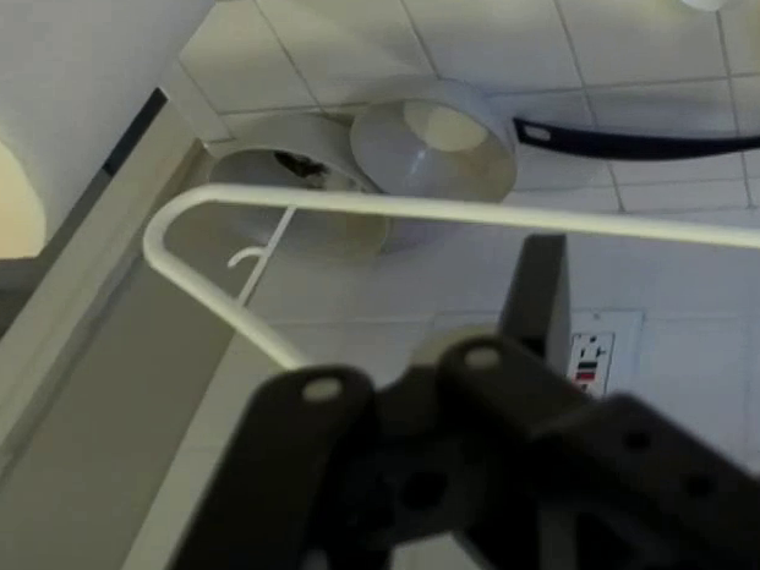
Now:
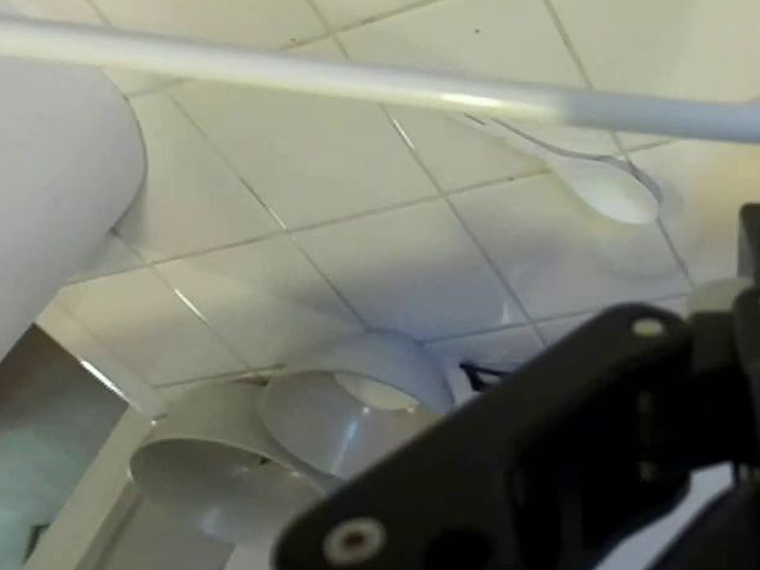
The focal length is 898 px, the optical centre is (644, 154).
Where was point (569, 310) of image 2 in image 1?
[620, 81]
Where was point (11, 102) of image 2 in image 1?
out of view
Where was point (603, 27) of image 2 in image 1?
out of view
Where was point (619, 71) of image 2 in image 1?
out of view
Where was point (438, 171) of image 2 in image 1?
out of view
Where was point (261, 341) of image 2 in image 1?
[337, 80]
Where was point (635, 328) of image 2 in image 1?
on the gripper
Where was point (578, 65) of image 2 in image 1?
out of view
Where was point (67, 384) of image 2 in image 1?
out of view
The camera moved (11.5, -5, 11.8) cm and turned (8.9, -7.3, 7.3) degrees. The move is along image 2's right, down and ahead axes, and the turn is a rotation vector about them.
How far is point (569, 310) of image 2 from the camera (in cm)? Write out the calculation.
In image 1: (620, 81)
Lens distortion: small
Without the rotation = (620, 81) rotated by (-8.9, 7.3, -7.3) degrees = (734, 217)
Parallax in x = 734 - 569 = 165 px
Pixels from centre = 734 - 644 = 90 px
Depth = (focal length * move right - pixels from centre * move ahead) / parallax = (898 * 11.5 - 90 * 11.8) / 165 = (10327 - 1062) / 165 = 9265 / 165 = 56.2 cm
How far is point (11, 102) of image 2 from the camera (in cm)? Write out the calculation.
In image 1: out of view, so can't triangulate
Depth by eye ~ 43.7 cm
